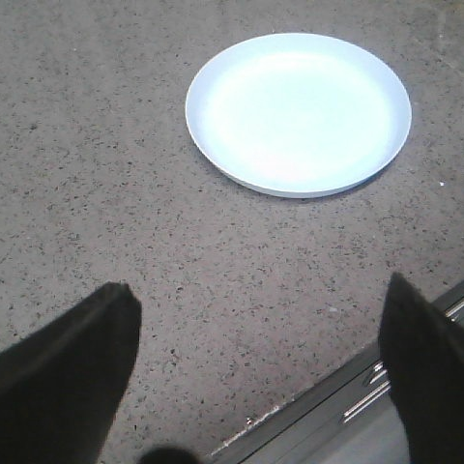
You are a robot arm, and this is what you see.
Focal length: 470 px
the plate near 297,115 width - 18 cm
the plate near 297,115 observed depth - 40 cm
